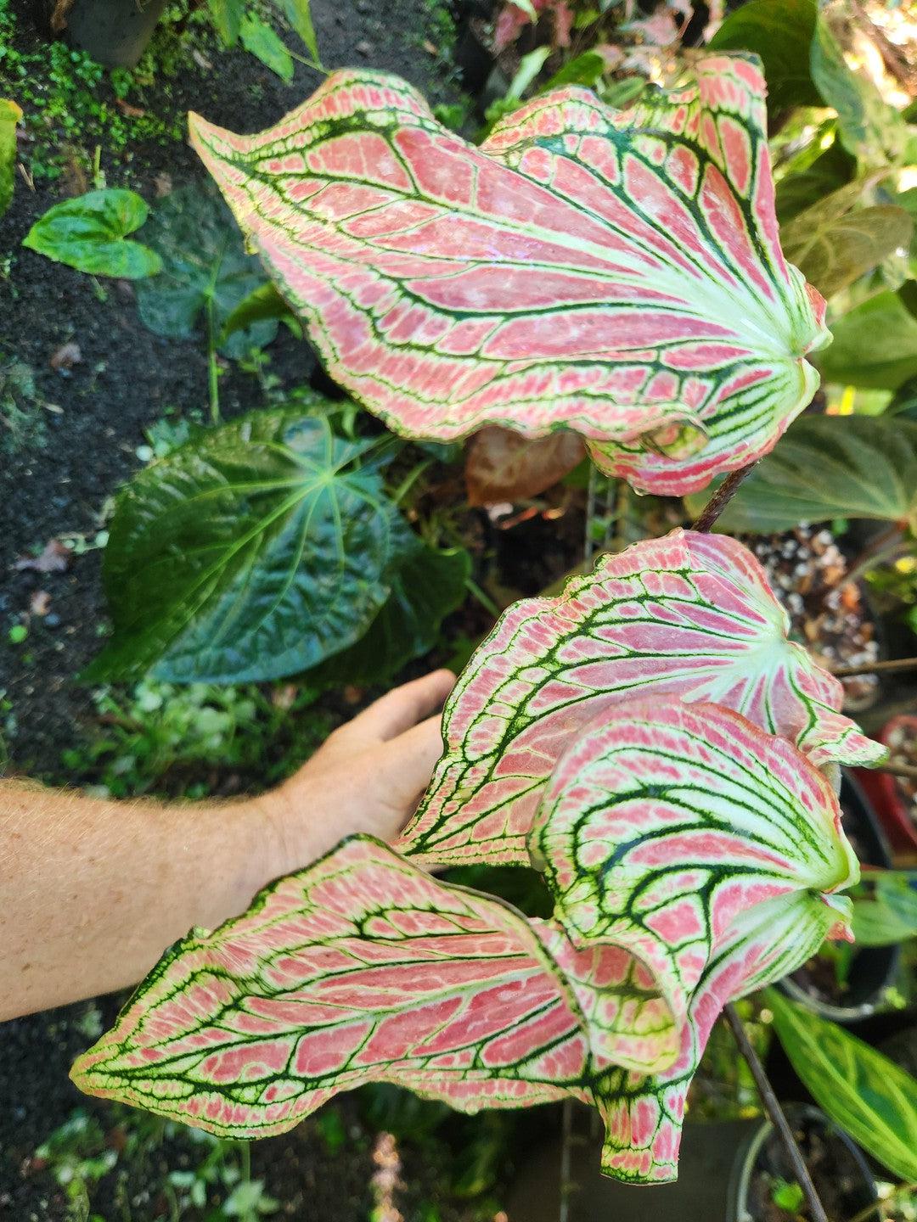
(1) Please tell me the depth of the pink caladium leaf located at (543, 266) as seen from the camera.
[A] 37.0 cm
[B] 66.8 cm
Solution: A
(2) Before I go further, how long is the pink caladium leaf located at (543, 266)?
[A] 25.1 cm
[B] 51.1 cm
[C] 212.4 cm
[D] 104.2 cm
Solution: A
